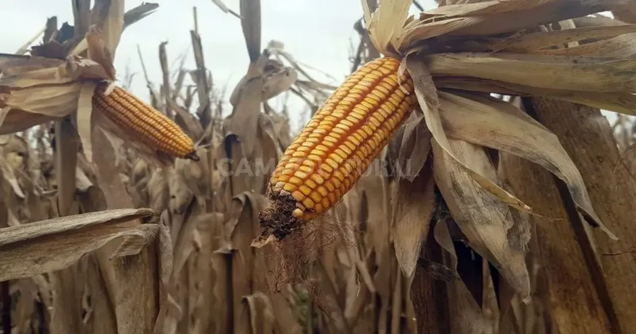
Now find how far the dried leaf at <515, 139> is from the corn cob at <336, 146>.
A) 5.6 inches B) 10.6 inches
A)
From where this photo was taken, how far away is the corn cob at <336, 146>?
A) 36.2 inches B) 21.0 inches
B)
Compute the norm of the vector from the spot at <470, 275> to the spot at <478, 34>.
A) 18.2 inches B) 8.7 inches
B)
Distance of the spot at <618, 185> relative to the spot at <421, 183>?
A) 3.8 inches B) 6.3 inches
B)
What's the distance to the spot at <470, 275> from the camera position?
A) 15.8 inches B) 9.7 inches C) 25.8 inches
C)
